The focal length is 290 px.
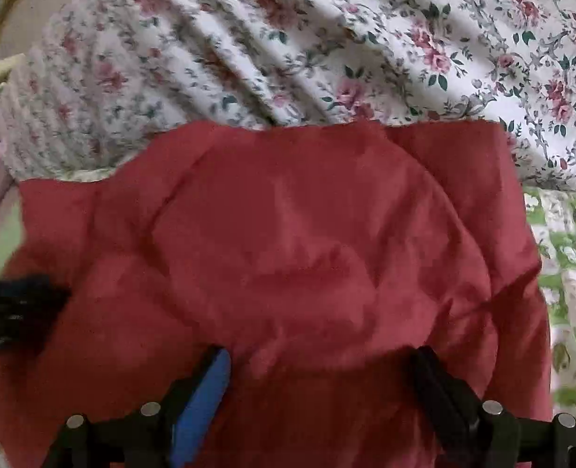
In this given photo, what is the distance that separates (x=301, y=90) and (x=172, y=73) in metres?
0.139

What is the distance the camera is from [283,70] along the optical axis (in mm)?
249

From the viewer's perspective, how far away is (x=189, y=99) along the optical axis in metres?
0.278

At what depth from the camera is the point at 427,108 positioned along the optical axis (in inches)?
9.19

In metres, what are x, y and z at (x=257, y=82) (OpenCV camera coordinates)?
(-0.033, -0.153, 0.260)

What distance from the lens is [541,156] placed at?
19.7cm

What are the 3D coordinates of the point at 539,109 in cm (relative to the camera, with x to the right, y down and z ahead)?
(23.7, -13.5, 18.0)

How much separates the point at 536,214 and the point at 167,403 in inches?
11.91

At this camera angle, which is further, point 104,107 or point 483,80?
point 104,107

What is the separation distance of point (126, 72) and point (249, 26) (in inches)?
5.92

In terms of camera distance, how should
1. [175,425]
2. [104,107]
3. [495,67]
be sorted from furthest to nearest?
[104,107], [495,67], [175,425]

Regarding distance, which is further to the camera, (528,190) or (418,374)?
(528,190)

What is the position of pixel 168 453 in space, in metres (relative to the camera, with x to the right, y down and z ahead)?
(-0.032, 0.053, 0.051)

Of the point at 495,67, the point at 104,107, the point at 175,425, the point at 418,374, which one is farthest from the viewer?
the point at 104,107

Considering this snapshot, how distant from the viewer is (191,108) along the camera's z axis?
28.6 cm

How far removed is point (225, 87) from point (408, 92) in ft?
0.593

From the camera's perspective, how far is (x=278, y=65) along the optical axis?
0.247 m

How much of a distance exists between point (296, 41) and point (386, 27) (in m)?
0.082

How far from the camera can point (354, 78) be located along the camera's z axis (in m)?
0.241

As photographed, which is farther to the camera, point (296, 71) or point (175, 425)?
point (296, 71)

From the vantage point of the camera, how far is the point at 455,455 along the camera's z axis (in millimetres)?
51

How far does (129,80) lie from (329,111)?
23.0cm

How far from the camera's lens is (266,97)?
26.9 centimetres
